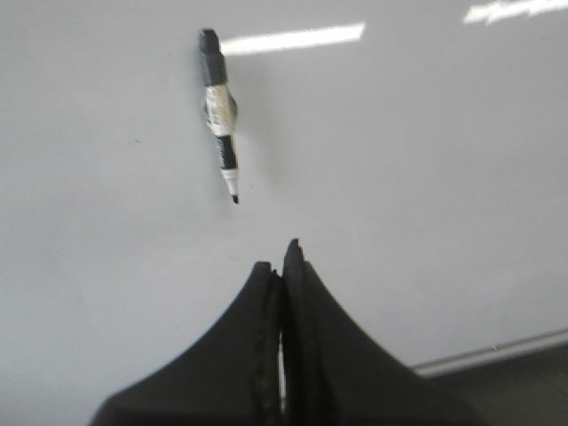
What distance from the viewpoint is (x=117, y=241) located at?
0.383 metres

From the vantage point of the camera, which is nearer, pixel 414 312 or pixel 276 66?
pixel 276 66

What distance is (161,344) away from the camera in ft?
1.353

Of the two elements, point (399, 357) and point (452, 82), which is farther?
point (399, 357)

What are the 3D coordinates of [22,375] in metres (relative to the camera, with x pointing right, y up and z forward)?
(-0.238, -0.166, 0.397)

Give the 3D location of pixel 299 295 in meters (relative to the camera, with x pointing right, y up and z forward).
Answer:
(0.003, -0.024, 0.102)

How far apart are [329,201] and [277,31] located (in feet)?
0.510

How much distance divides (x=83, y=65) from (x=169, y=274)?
0.190 meters

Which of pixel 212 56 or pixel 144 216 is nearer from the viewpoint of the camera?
pixel 212 56

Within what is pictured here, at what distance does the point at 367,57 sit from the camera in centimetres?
37.9

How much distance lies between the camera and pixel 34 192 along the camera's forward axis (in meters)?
0.362

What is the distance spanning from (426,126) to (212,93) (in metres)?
0.198

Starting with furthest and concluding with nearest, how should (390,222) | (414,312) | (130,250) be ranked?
1. (414,312)
2. (390,222)
3. (130,250)

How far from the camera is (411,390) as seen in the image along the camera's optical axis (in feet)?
0.207

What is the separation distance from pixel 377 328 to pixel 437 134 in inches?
8.03

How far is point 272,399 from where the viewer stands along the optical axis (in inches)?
2.64

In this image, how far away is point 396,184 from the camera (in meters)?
0.412

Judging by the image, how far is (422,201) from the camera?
421 millimetres

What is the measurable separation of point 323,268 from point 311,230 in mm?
41

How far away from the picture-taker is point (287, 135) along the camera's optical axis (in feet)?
1.262

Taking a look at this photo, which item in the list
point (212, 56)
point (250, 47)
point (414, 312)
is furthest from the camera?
point (414, 312)

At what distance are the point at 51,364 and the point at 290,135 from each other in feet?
0.985

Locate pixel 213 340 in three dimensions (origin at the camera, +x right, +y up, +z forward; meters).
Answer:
(-0.013, -0.027, 0.079)
